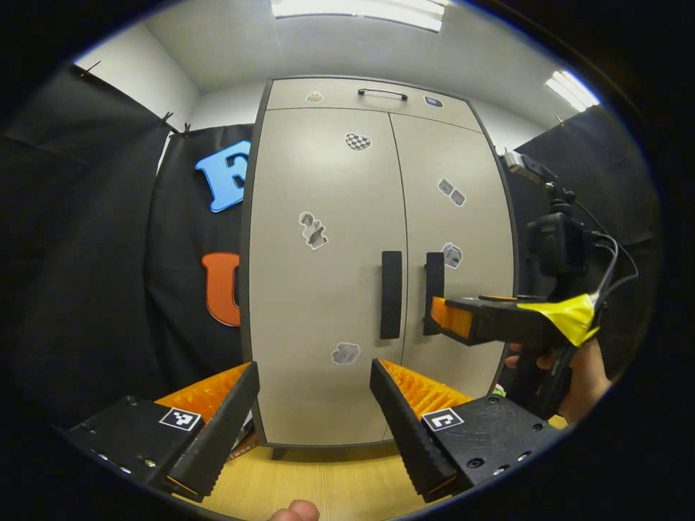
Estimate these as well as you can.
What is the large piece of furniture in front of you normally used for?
It is normally used for storing things behind its doors.
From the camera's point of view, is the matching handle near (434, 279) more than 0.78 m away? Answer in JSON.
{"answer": false}
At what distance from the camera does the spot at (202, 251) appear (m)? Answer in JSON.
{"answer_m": 0.718}
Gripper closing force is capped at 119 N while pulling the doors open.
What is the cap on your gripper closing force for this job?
119 N
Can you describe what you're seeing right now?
A beige two-door cabinet with dark handles and several stickers stands in front of me, with black curtains around it, big blue and red letters to its left, and a hand holding another gripper device on the right.
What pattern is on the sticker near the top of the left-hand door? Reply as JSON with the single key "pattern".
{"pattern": "checkered"}
